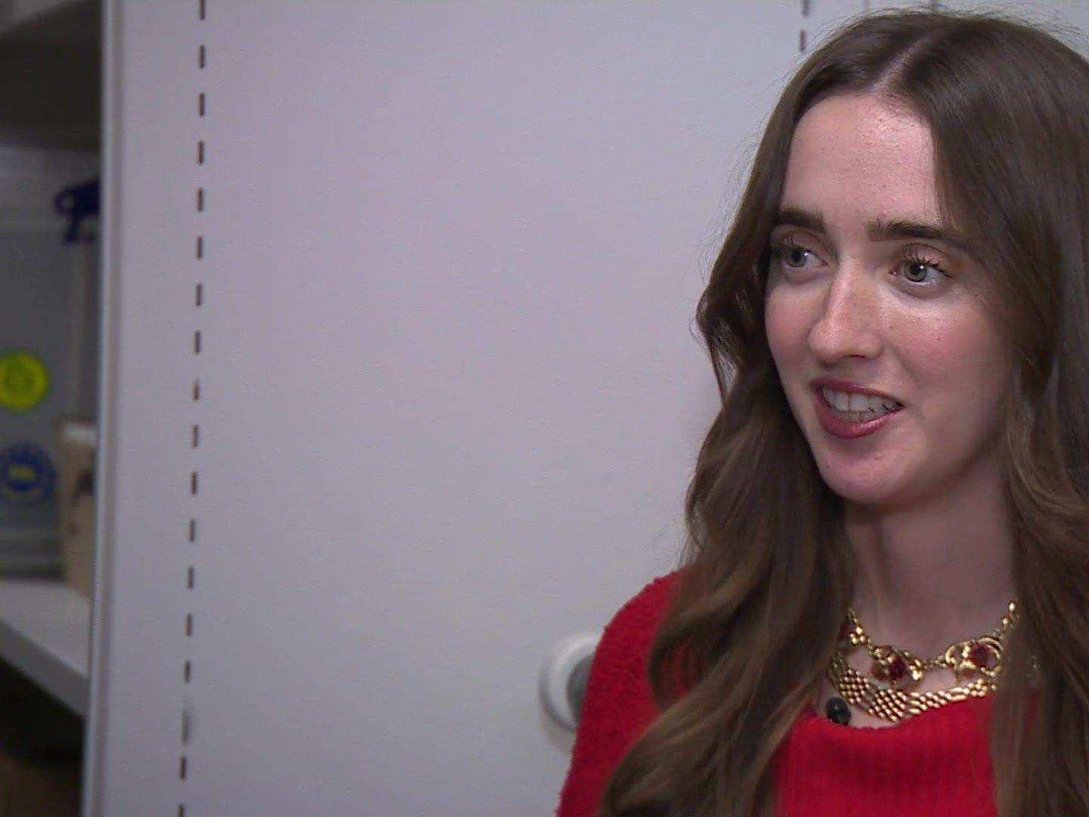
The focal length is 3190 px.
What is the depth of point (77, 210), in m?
1.800
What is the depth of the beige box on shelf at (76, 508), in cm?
176.9
